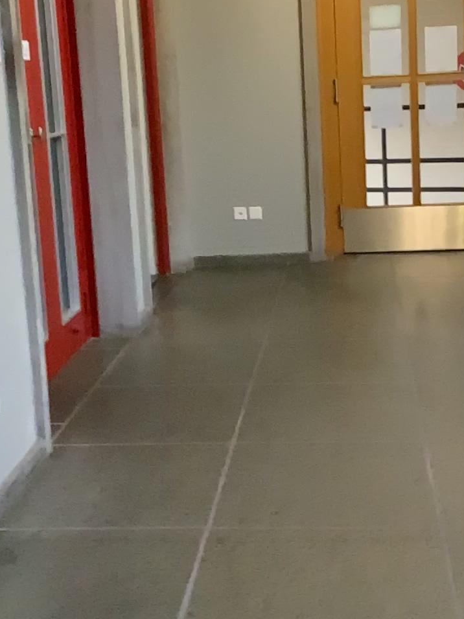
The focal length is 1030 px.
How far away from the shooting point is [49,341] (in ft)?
15.2

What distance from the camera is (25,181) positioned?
385 cm

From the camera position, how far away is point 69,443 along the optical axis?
388 cm

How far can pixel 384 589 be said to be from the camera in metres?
2.77

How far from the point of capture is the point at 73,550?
3071 millimetres

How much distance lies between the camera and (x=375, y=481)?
3.42 metres

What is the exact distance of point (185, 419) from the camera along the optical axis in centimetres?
406
